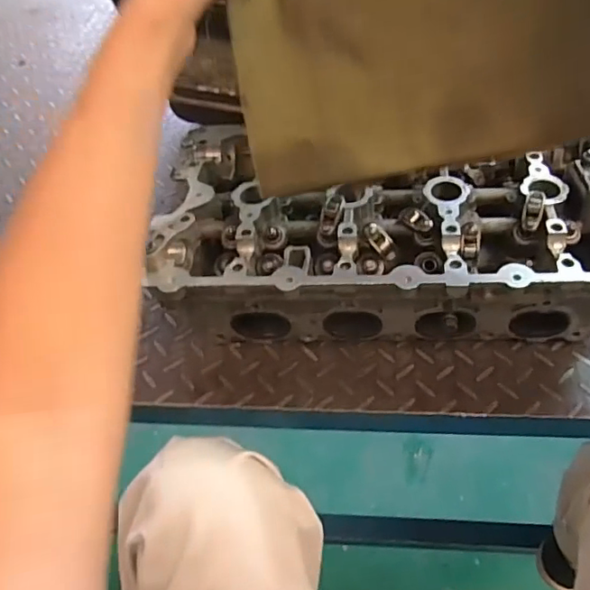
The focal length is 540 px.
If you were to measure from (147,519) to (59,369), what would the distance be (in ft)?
0.693

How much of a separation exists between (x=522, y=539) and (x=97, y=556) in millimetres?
725

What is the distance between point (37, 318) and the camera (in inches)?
9.89

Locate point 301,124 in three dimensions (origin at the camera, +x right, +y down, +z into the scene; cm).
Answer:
(0.8, -13.2, 41.7)

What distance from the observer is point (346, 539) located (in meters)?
0.802

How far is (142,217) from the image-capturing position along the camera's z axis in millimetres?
314

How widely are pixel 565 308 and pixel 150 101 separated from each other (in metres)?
0.402

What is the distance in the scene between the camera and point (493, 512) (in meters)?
1.069

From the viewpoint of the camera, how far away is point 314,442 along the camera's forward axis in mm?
1185

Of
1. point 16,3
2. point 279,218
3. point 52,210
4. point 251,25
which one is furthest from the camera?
point 16,3

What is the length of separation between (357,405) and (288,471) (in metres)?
0.717

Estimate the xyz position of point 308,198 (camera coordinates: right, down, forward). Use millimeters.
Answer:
(17, -100, 564)

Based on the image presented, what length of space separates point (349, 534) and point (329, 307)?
45.2cm

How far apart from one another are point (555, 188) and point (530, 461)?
74.6 centimetres

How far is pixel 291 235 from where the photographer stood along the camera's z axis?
0.533 m

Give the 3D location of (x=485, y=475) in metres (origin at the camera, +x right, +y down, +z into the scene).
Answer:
(0.403, 0.380, 1.087)

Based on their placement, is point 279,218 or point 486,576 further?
point 486,576

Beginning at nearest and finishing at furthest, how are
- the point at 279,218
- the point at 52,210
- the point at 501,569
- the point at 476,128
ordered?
the point at 52,210, the point at 476,128, the point at 279,218, the point at 501,569

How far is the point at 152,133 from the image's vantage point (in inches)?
12.81

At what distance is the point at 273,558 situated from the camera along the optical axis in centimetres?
41.3

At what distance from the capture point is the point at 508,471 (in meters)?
1.064

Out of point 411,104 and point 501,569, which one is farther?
point 501,569

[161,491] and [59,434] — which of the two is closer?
[59,434]
